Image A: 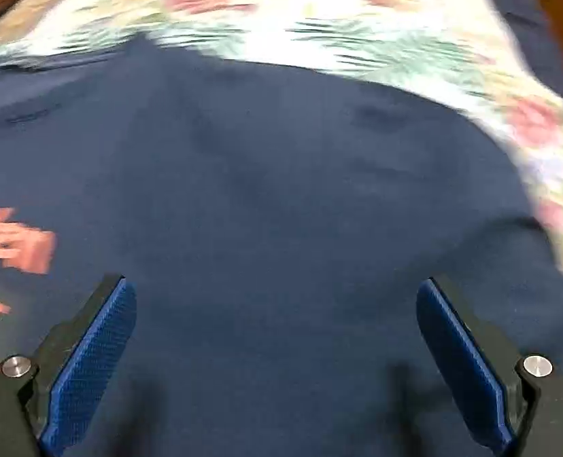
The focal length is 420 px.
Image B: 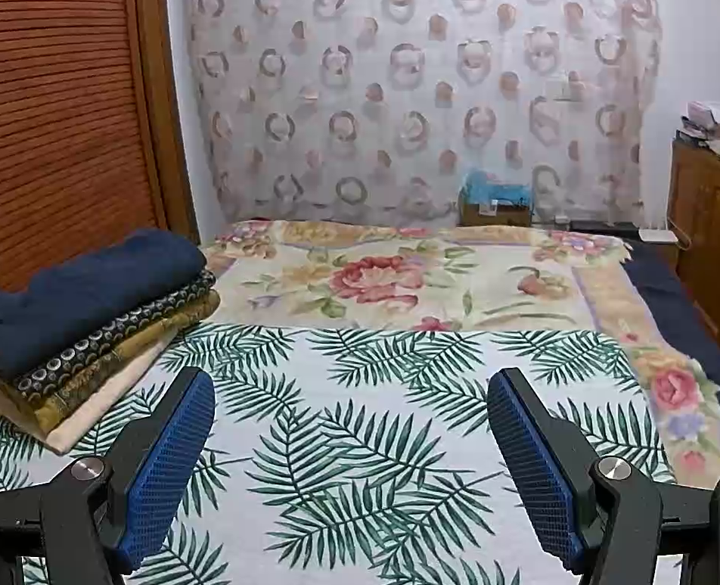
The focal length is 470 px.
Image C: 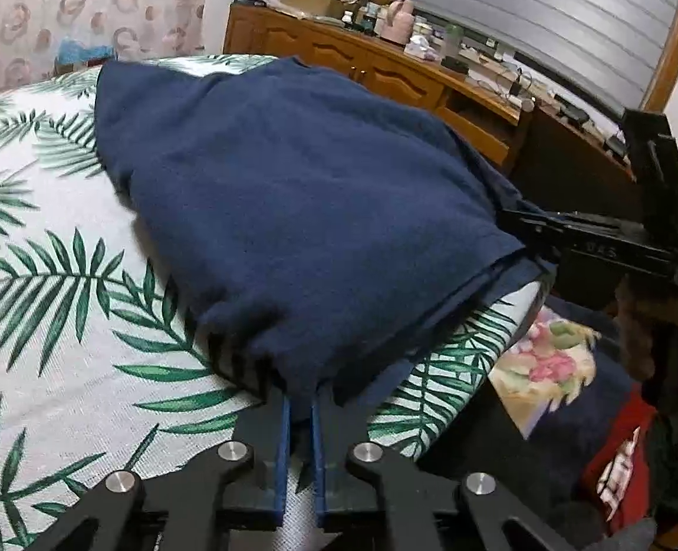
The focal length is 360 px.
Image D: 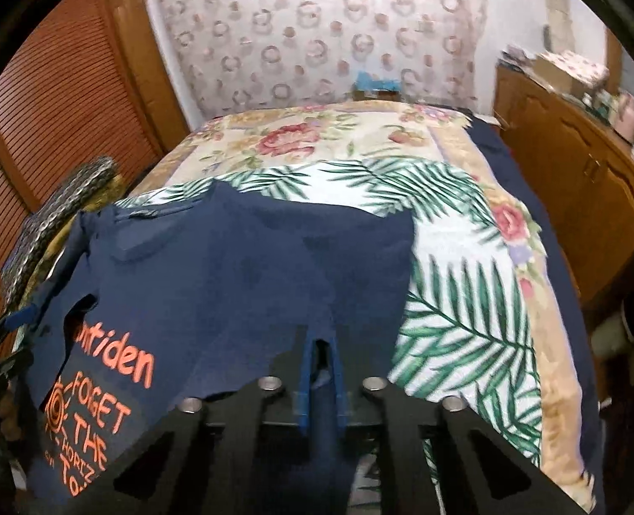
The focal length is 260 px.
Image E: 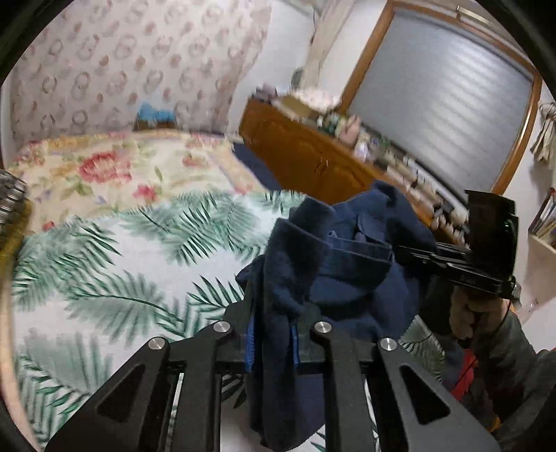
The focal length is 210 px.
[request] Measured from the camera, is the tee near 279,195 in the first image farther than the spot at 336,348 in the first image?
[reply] yes
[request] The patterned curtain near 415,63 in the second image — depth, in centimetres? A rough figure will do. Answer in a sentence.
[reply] The camera is 185 centimeters from the patterned curtain near 415,63 in the second image.
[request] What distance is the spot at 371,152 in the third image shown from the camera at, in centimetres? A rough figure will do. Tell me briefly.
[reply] 23 centimeters from the camera.
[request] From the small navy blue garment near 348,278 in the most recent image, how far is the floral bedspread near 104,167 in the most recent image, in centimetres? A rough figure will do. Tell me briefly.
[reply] Around 95 centimeters.
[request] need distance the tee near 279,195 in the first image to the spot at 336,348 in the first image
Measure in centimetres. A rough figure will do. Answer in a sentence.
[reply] That's roughly 9 centimeters.
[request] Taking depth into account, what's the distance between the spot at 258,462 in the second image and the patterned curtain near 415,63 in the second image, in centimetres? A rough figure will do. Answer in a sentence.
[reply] I get 189 centimeters.
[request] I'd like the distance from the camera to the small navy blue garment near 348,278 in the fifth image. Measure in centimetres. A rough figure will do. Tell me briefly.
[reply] 15 centimeters or so.
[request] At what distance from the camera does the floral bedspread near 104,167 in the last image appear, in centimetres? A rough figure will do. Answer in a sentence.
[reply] The depth is 66 centimeters.
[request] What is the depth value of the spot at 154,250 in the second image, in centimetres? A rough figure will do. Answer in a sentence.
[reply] The depth is 52 centimeters.
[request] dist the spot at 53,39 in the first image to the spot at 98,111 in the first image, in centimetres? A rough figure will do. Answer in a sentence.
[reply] I get 77 centimeters.
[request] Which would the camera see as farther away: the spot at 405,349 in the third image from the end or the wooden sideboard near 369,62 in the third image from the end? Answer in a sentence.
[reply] The more distant is the wooden sideboard near 369,62 in the third image from the end.
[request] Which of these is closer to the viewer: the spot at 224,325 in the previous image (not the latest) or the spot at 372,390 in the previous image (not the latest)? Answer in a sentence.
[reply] Pretty sure it's the spot at 372,390 in the previous image (not the latest).
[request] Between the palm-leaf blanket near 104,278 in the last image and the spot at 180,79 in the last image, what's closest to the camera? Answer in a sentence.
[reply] The palm-leaf blanket near 104,278 in the last image sits closer.
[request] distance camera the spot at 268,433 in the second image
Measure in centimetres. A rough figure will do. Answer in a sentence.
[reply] The camera is 38 centimeters from the spot at 268,433 in the second image.
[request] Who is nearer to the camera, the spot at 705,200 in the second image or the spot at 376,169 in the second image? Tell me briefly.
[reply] The spot at 705,200 in the second image.
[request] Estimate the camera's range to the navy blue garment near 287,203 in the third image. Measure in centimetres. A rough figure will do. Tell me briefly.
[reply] Approximately 17 centimeters.
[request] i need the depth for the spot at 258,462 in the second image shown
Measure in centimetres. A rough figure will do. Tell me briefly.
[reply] 35 centimeters, roughly.
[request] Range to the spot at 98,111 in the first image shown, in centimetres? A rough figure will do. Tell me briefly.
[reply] 27 centimeters from the camera.
